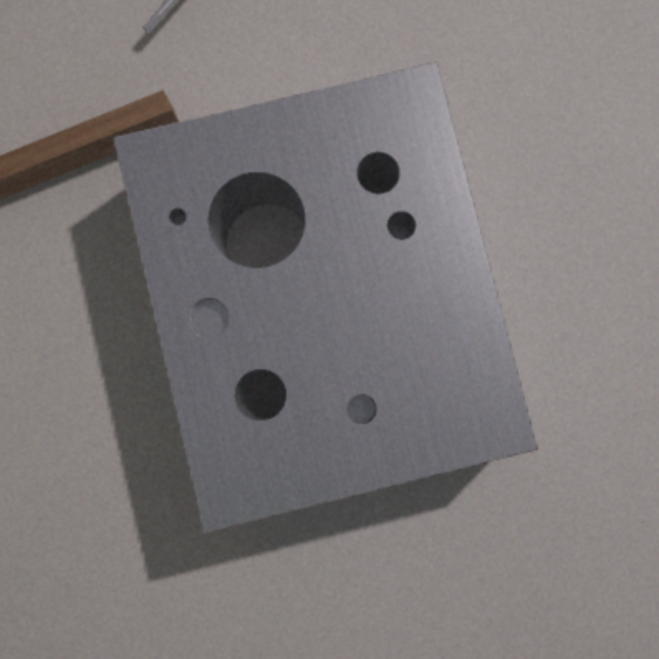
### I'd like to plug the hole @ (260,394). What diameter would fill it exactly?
2.2 centimetres

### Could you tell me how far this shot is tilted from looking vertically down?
5 deg

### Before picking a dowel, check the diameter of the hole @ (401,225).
1.3 centimetres

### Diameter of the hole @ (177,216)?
0.8 centimetres

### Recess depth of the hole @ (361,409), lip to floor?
1.6 centimetres

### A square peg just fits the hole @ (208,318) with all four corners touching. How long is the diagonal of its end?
1.8 centimetres

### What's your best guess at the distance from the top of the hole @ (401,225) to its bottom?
2.6 centimetres

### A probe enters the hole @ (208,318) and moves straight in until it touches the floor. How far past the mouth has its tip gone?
0.6 centimetres

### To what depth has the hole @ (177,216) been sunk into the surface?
1.1 centimetres

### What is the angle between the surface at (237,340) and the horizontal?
0 deg

